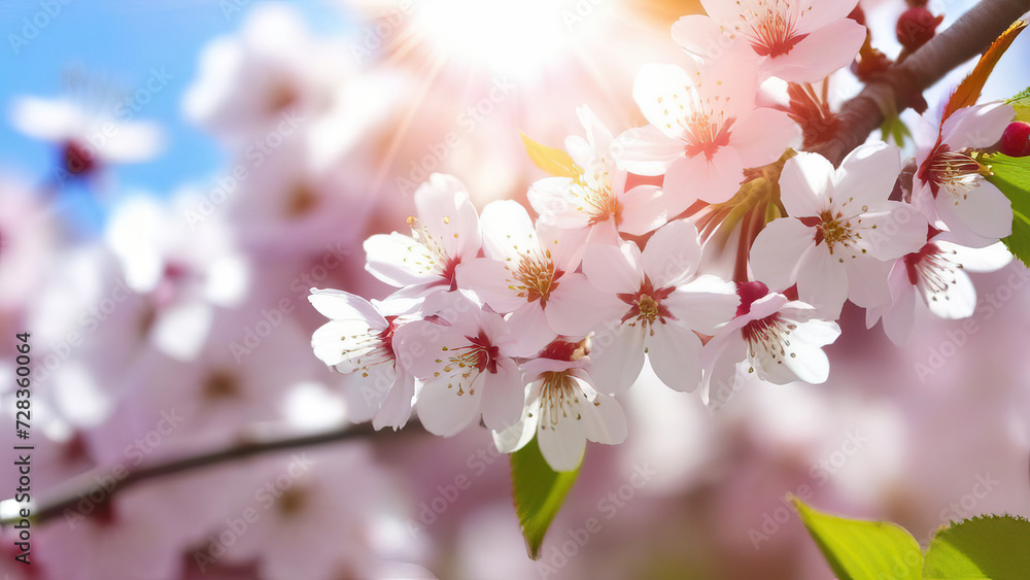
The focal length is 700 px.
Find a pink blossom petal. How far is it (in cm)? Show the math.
Location: (820, 53)
Opposite edges: (774, 75), (865, 29)
Span in the image = sqrt((865 - 774)**2 + (75 - 29)**2) = 102 px
True span ~ 2.0 cm
Depth = focal length * true span / span in the image = 700 * 2.0 / 102 = 13.7 cm
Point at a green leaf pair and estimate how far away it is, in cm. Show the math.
Location: (538, 493)
Opposite edges: (535, 437), (538, 558)
Span in the image = sqrt((538 - 535)**2 + (558 - 437)**2) = 121 px
True span ~ 2.9 cm
Depth = focal length * true span / span in the image = 700 * 2.9 / 121 = 16.8 cm
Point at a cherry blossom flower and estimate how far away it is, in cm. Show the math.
Location: (701, 130)
Opposite edges: (615, 146), (786, 113)
Span in the image = sqrt((786 - 615)**2 + (146 - 113)**2) = 174 px
True span ~ 3.3 cm
Depth = focal length * true span / span in the image = 700 * 3.3 / 174 = 13.3 cm
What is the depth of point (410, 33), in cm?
23.0
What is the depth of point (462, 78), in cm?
23.4
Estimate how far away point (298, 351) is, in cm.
23.4
